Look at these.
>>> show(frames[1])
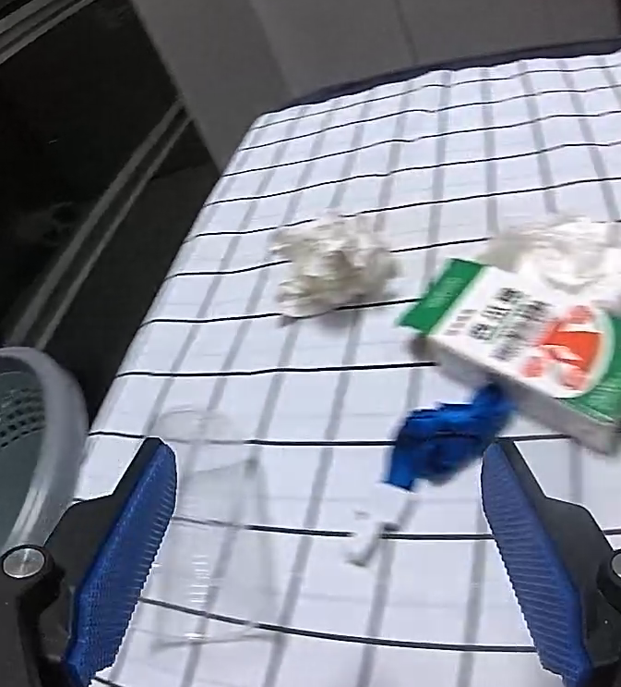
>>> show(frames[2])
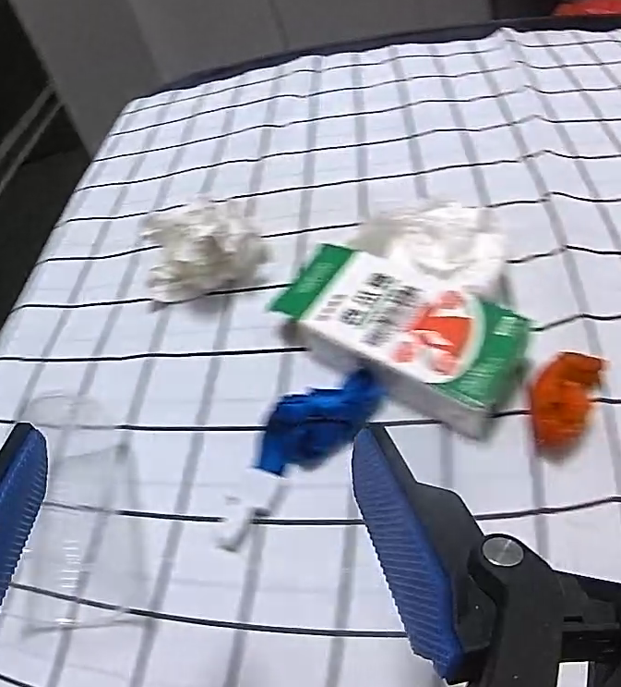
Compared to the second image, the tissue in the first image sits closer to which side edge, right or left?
Right.

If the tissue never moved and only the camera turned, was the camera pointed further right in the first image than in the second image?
No.

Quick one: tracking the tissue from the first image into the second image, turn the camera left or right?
Left.

